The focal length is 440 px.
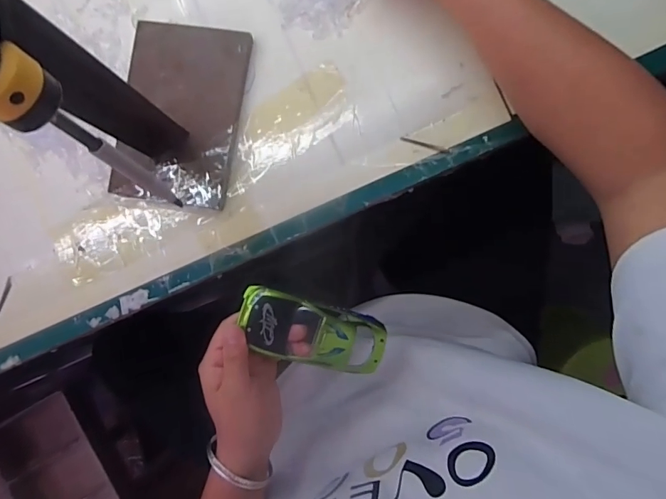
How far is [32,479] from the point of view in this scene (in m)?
0.630

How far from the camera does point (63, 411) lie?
0.617 metres

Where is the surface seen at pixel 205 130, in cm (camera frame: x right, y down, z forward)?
(-10.7, -10.0, 36.0)

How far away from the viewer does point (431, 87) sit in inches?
14.24

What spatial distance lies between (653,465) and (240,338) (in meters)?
0.255

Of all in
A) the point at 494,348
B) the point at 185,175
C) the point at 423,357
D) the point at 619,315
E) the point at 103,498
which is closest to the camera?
the point at 619,315

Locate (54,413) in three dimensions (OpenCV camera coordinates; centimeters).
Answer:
(-41.2, 24.2, 62.1)

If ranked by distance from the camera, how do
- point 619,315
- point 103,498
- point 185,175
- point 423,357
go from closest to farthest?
point 619,315 < point 185,175 < point 423,357 < point 103,498

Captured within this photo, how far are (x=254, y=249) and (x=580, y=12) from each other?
32.6 centimetres

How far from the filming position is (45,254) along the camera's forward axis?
0.372 meters

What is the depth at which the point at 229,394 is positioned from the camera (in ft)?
1.062

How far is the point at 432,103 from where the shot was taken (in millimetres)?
362

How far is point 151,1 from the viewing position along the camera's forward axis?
371mm

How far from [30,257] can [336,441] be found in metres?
0.326

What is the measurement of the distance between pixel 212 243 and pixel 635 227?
305mm

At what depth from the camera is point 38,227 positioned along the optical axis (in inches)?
14.69

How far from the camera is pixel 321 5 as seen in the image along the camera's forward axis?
14.18 inches

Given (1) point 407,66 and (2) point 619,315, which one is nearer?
(2) point 619,315

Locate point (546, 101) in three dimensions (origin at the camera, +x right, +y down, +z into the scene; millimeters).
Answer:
(146, -102, 312)

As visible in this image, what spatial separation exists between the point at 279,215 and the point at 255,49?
14.3 centimetres

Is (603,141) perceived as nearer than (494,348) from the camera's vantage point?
Yes

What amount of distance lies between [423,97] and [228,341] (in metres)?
0.250

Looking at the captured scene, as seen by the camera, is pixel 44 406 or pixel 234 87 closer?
pixel 234 87
